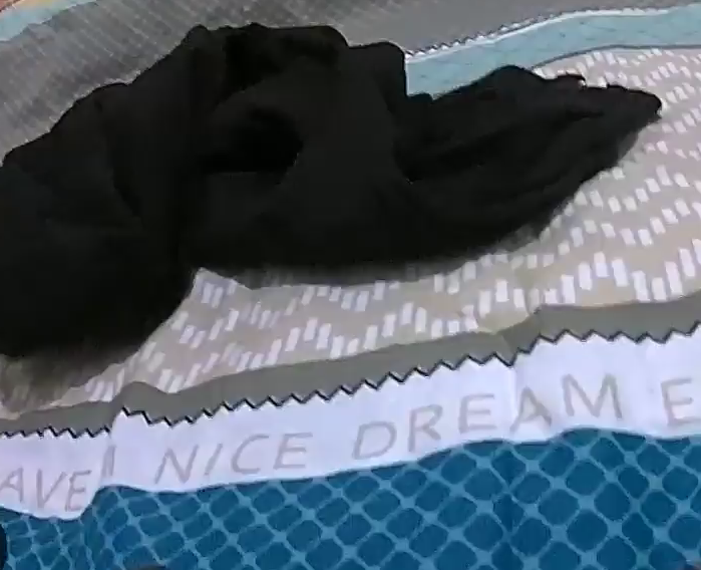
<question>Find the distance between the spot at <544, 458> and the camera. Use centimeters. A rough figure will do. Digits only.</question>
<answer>21</answer>
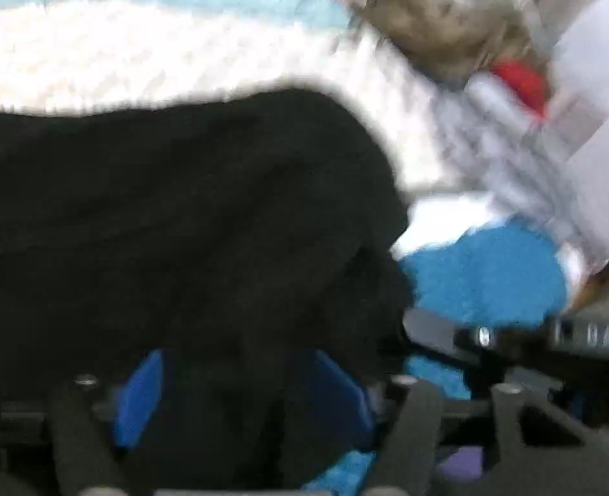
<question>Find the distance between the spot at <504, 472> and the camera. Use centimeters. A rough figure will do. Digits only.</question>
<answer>6</answer>
